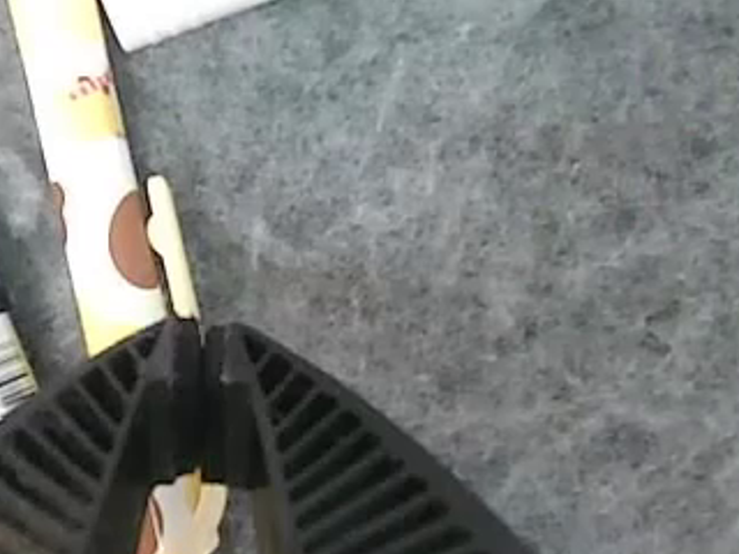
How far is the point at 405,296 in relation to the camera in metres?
0.141

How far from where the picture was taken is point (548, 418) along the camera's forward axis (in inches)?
5.59

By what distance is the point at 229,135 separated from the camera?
14.0cm

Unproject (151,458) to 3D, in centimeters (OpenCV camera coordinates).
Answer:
(-2.4, 2.0, 11.7)

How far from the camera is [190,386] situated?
12.7cm

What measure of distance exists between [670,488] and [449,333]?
0.113ft

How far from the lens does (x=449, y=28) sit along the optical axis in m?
0.144

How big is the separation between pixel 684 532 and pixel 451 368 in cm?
3.6

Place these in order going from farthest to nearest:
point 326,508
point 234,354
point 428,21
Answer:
point 428,21
point 234,354
point 326,508

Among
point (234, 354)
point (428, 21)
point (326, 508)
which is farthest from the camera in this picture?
point (428, 21)

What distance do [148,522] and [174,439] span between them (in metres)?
0.014

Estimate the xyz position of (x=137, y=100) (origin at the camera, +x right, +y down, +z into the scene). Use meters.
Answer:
(-0.032, -0.024, 0.139)

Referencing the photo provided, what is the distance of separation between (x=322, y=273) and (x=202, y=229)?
17mm

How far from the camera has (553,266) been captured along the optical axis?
143mm

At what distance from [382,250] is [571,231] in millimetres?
26

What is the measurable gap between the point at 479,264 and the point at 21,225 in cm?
6.2

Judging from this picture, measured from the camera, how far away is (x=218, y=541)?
0.138 meters

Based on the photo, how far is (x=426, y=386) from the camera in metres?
0.141

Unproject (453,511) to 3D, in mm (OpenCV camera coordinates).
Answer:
(8, 21, 99)

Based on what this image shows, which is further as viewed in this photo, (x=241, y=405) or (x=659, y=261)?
(x=659, y=261)

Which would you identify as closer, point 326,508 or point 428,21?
point 326,508

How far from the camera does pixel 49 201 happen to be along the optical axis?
0.452 feet

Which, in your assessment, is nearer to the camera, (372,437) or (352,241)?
(372,437)
